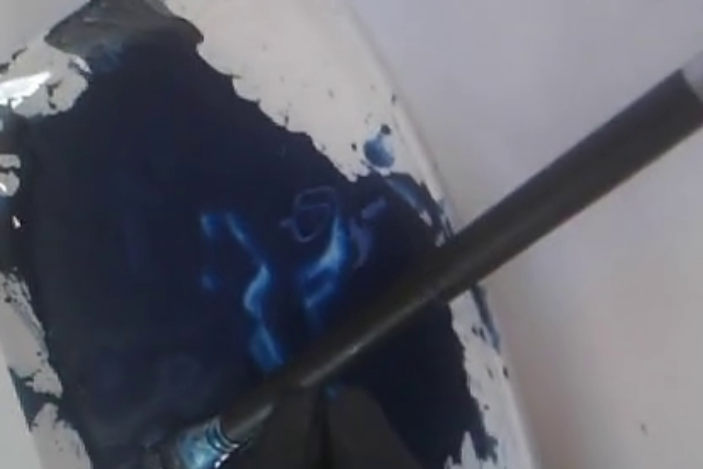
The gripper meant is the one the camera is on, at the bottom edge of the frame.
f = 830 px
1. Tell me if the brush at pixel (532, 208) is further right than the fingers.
yes
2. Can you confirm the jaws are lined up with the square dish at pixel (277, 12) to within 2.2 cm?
no
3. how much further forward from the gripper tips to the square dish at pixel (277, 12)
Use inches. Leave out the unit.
4.6
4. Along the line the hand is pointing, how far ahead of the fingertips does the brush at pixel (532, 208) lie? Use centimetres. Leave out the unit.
6.3
